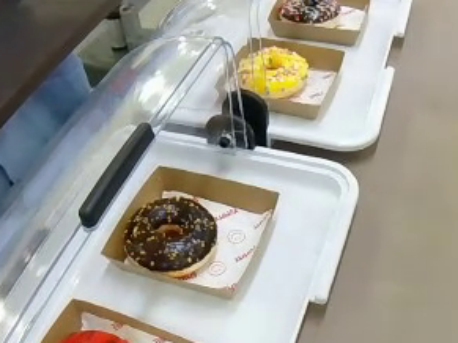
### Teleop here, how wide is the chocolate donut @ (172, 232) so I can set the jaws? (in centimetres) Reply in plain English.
Looks like 9.0cm.

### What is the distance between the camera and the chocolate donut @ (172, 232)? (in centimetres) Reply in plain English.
Close to 54.7cm.

